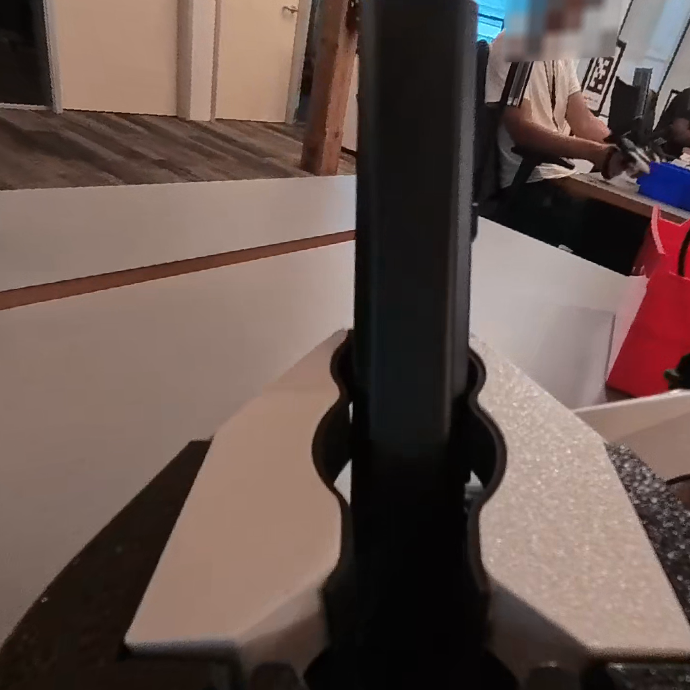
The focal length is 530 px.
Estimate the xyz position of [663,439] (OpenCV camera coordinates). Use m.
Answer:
(0.081, 0.024, 0.122)

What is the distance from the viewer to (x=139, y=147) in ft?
11.371

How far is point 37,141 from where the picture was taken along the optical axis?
123.46 inches

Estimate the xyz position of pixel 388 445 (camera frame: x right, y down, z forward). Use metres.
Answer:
(0.010, 0.021, 0.104)

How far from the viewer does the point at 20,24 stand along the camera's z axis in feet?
11.568

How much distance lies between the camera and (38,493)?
209 mm

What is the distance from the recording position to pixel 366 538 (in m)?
0.105

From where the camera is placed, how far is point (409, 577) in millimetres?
103

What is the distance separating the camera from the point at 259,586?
0.225 feet

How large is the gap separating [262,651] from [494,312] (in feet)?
1.371

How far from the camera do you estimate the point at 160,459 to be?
233 millimetres

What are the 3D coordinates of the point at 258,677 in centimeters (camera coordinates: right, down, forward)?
(-0.9, 3.7, 5.8)

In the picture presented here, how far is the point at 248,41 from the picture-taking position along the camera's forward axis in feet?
15.254
